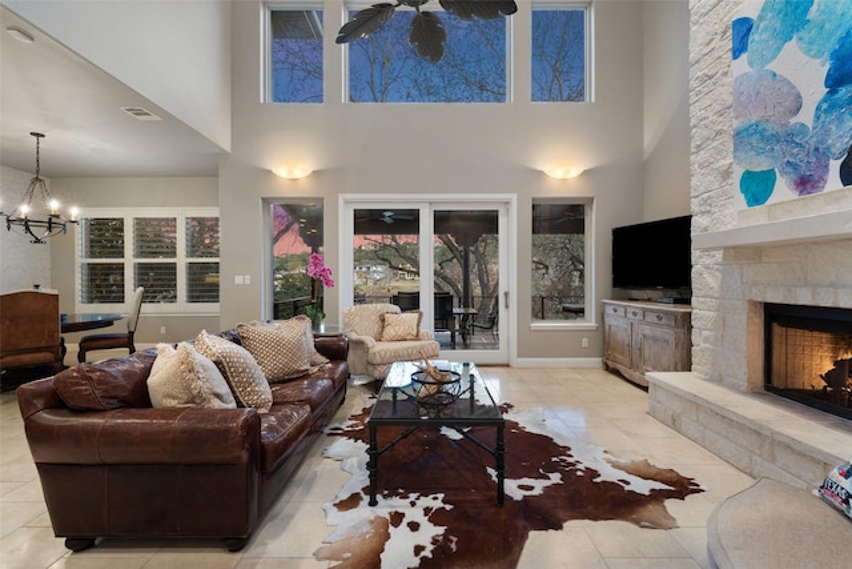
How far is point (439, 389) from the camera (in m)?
2.429
